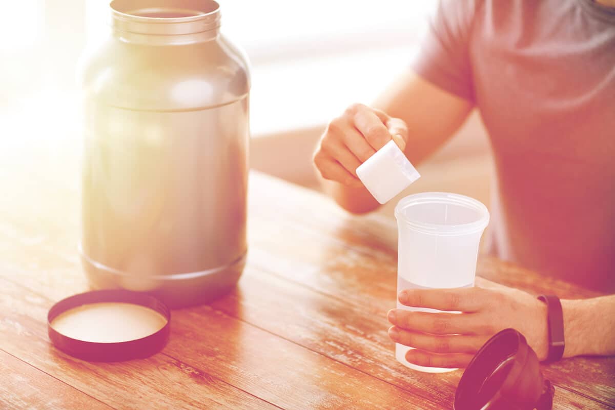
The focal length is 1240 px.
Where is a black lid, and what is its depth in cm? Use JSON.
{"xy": [109, 348], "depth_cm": 123.2}
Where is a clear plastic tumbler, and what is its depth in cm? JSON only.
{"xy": [436, 246], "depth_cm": 120.4}
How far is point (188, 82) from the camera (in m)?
1.241
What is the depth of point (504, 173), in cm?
176.5
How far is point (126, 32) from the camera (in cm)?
125.6
